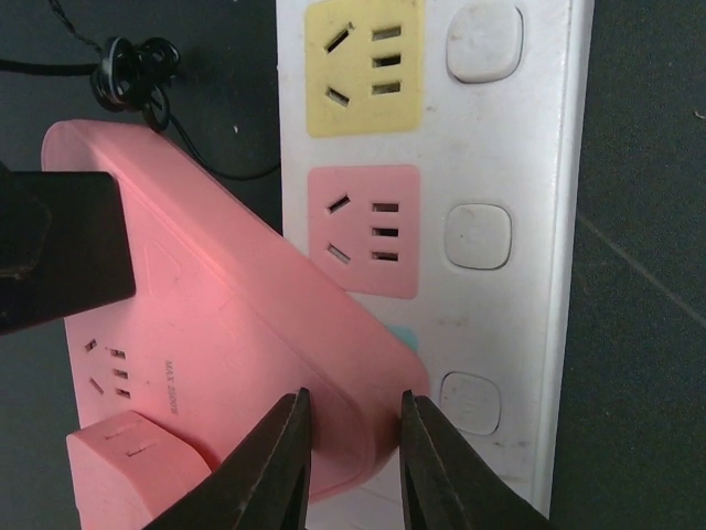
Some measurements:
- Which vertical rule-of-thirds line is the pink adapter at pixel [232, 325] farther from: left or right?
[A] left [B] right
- [B] right
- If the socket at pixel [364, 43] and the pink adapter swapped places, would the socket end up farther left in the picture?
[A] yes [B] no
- [A] yes
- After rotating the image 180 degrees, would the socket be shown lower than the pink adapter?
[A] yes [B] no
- [A] yes
